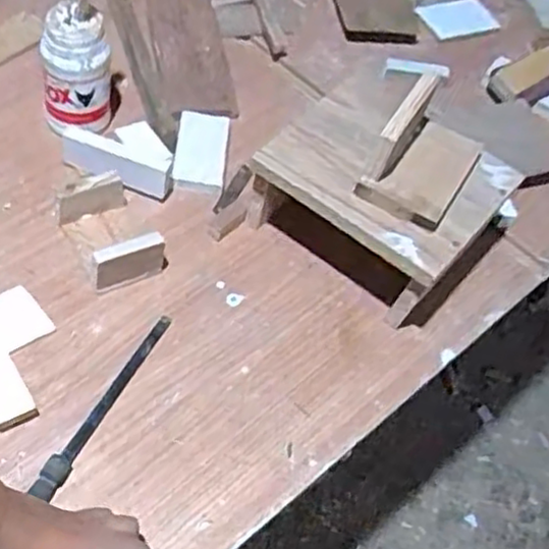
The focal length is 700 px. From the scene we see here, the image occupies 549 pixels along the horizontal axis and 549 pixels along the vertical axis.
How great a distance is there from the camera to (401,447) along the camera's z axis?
159.4cm

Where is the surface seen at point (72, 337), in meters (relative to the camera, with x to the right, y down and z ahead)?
(-0.208, 0.063, 0.705)

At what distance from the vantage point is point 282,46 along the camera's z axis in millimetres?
1035

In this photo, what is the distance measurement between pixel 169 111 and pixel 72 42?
0.153m

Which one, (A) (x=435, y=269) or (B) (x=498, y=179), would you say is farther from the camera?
(B) (x=498, y=179)

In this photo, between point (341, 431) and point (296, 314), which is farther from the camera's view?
point (296, 314)

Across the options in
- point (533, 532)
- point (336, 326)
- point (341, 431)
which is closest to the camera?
point (341, 431)

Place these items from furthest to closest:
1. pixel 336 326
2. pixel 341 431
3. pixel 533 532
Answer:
1. pixel 533 532
2. pixel 336 326
3. pixel 341 431

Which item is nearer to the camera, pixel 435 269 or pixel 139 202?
pixel 435 269

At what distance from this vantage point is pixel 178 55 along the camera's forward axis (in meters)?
0.962

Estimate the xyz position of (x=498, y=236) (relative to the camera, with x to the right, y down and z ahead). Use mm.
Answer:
(270, -40, 949)

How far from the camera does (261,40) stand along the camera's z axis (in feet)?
3.400

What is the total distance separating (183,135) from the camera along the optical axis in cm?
89.6

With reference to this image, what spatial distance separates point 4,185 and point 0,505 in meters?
0.444

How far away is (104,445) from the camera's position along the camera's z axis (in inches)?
25.36

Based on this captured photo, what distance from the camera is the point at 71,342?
0.701 metres

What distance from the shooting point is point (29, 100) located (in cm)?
92.0

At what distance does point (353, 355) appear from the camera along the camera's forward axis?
0.769 m

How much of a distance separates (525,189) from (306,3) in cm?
40.7

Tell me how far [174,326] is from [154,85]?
0.348 metres

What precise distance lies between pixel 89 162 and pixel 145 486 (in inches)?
15.47

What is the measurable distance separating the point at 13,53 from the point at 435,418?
3.809 ft

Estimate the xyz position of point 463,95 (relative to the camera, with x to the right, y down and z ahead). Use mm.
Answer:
(247, -233, 1066)
